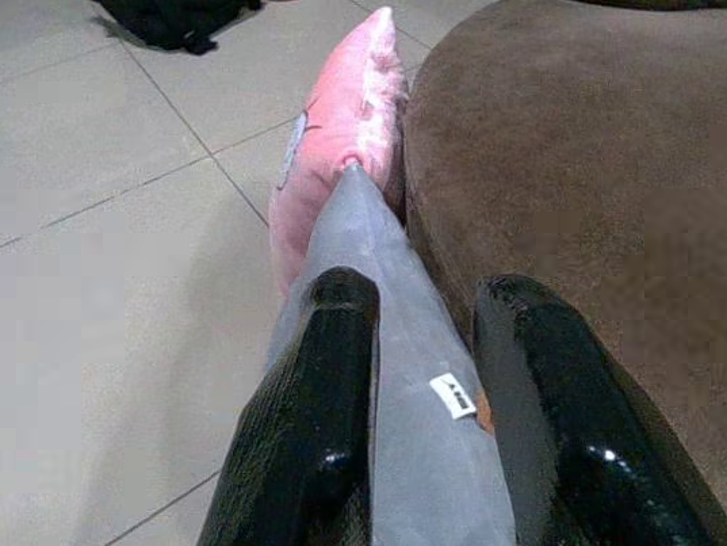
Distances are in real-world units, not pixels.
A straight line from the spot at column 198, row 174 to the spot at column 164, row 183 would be 6.0 cm long.
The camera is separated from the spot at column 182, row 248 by 87.8 cm.
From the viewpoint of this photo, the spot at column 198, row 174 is 98.0 cm away.
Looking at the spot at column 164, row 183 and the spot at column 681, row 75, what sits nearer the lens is the spot at column 681, row 75.
